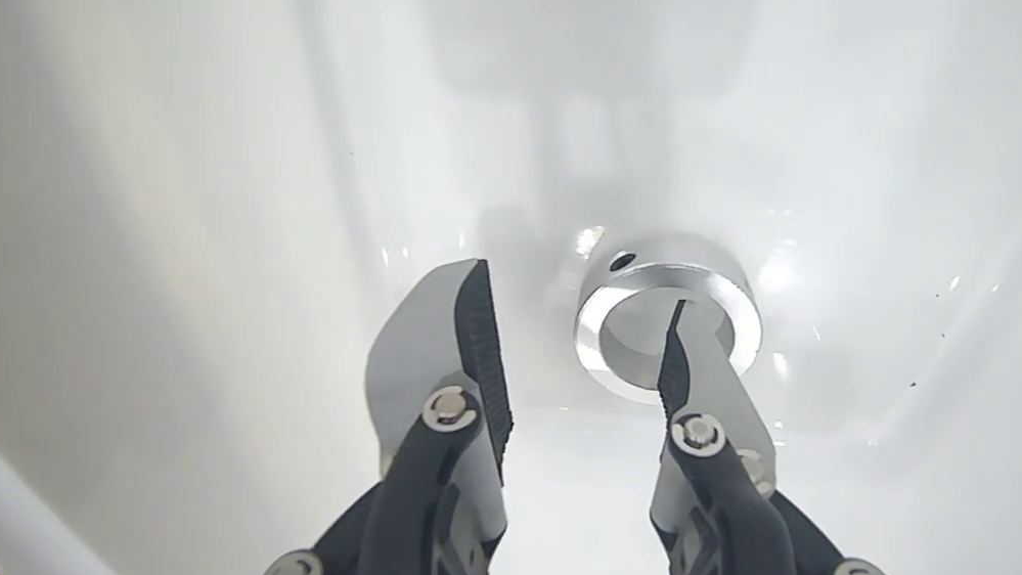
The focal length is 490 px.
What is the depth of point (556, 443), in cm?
18.2
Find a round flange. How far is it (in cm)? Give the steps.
Pixel: (635, 283)
Endpoints: (575, 342), (749, 284)
Size in pixels = √((749 − 575)² + (342 − 284)²) = 183 px
Actual size ≈ 4.7 cm
Distance from the camera = focal length × actual size / size in pixels = 490 × 4.7 / 183 = 12.6 cm
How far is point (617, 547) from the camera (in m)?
0.22
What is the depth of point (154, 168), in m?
0.13
